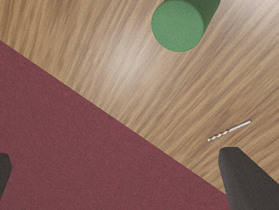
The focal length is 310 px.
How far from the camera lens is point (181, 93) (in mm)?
324

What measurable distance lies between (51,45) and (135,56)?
10.1cm

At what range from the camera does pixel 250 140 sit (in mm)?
325

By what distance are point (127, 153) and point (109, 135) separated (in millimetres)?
156

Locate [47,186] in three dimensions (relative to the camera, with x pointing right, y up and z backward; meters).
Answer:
(-0.682, -0.605, -2.326)

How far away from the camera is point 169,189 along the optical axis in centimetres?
184.8

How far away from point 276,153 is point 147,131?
14.6cm

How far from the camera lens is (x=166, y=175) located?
1789mm

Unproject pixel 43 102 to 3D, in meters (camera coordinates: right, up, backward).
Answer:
(-0.558, 0.014, -1.825)

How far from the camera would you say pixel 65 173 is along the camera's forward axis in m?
2.145

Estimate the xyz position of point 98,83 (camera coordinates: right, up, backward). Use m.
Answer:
(-0.047, 0.025, -0.359)

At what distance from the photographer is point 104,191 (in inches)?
82.85

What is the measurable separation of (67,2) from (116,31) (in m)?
0.058

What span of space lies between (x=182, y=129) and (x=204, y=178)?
3.05 inches

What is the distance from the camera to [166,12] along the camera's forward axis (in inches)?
8.04

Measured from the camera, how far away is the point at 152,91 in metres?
0.337

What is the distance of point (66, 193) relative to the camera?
2284 millimetres
